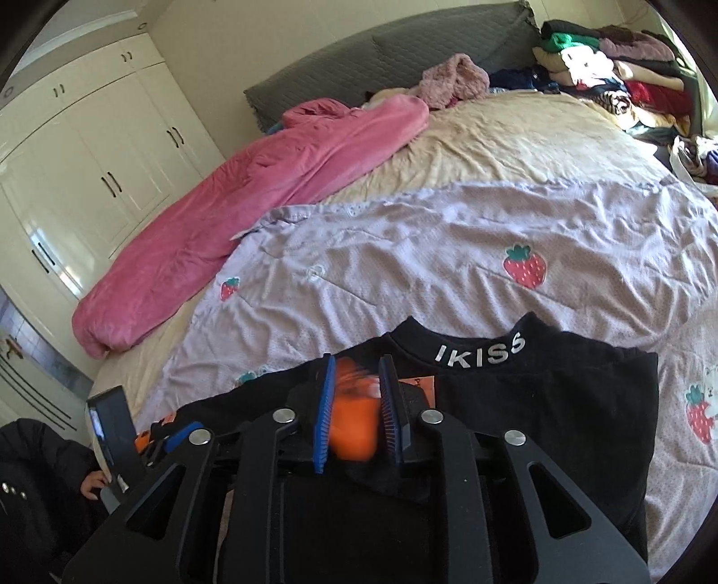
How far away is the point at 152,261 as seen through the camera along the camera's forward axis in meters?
0.783

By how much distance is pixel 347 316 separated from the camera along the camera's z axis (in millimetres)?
360

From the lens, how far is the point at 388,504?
0.171 m

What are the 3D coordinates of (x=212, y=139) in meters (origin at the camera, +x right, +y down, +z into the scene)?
(-1.482, -1.595, 2.231)

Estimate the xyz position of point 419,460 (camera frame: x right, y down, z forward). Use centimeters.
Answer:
(1.7, 4.4, 6.3)

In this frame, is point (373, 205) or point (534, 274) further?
point (373, 205)

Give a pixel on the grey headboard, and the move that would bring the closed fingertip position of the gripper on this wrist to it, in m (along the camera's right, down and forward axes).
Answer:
(359, 59), offset (0.019, -1.593, 1.196)

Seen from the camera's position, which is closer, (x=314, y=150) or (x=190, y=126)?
(x=314, y=150)

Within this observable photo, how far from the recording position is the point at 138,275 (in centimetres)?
74.2

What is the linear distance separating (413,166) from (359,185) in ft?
0.511

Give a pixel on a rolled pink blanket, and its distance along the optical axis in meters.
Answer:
(251, 198), 0.719 meters

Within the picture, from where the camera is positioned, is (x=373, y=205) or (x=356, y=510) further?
(x=373, y=205)

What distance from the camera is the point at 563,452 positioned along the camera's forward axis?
0.147 metres

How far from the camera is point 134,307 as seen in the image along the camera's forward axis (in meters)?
0.690

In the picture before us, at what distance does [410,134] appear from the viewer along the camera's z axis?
808 mm

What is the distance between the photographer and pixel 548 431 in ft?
0.541

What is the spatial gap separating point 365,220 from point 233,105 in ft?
7.812

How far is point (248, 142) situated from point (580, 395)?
2809mm

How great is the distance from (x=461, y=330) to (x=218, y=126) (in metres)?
2.873
